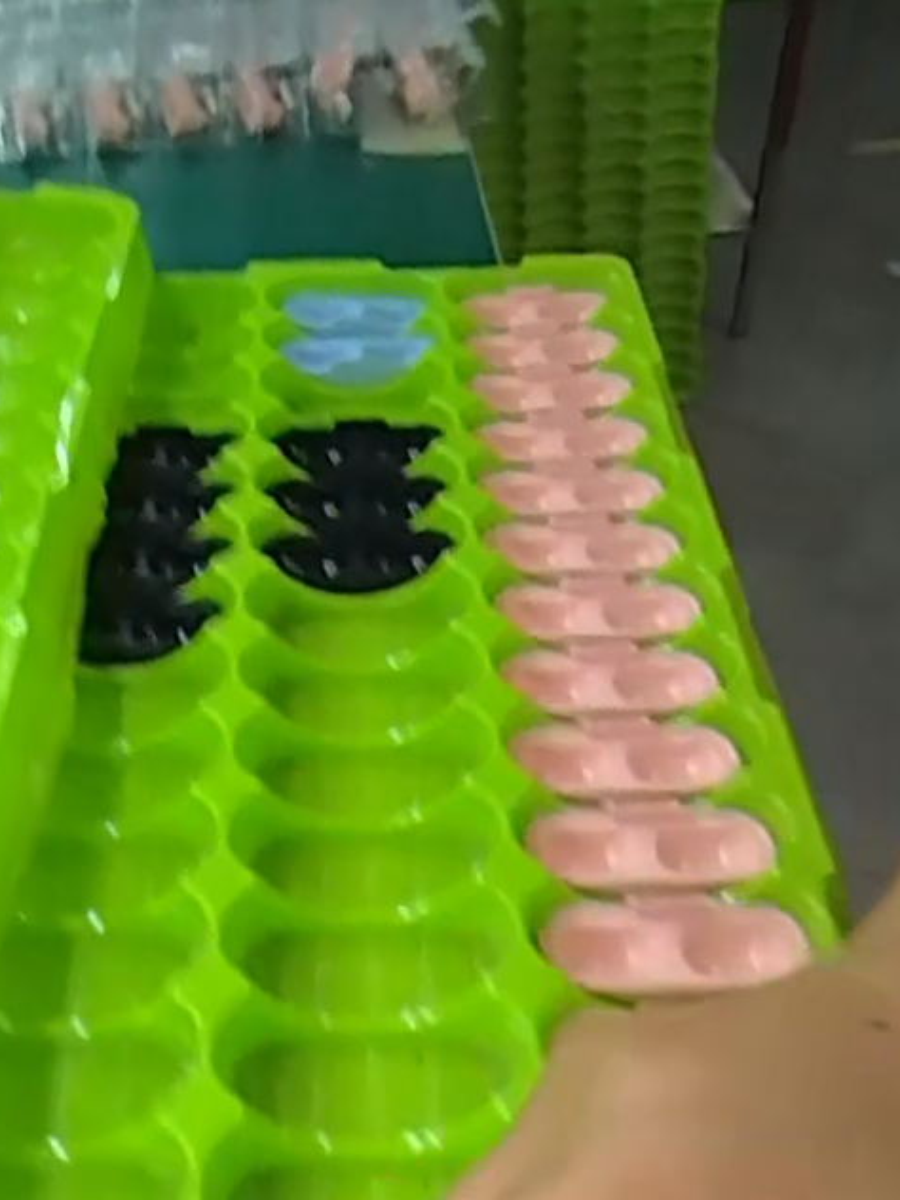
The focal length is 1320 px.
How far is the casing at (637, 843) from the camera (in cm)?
35.7
